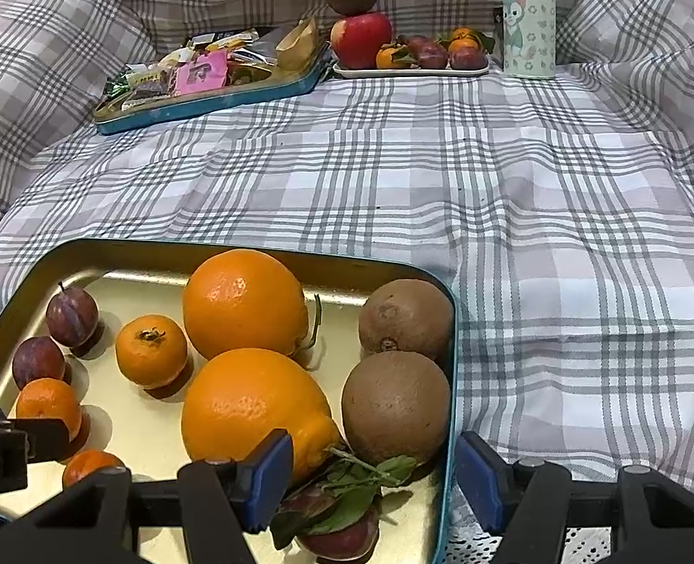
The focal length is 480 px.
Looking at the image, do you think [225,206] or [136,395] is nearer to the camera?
[136,395]

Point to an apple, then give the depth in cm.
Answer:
(362,37), 53.0 cm

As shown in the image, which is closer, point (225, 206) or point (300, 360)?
point (300, 360)

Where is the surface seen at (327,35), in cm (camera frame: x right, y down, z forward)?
(-3.3, -35.9, 63.8)

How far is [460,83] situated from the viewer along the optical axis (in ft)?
1.643

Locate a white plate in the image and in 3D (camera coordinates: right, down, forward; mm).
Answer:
(410, 72), at (71, -244, 522)

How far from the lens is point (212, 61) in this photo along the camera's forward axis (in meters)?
0.542

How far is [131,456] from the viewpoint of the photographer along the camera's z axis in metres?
0.245

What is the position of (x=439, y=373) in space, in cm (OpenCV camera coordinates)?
(4.4, 4.4, 22.7)

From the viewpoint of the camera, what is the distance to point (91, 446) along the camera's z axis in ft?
0.820

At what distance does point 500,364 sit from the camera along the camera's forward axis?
269 millimetres

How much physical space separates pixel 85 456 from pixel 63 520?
174 millimetres

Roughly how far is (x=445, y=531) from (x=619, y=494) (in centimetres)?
12.5

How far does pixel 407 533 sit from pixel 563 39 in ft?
1.918

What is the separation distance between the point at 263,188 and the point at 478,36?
0.370 metres

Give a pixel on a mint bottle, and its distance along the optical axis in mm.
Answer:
[527,5], 464 mm

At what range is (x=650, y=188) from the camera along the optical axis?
315 millimetres

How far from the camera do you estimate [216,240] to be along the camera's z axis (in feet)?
1.106

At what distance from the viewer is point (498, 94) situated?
479 millimetres

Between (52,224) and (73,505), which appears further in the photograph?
(52,224)
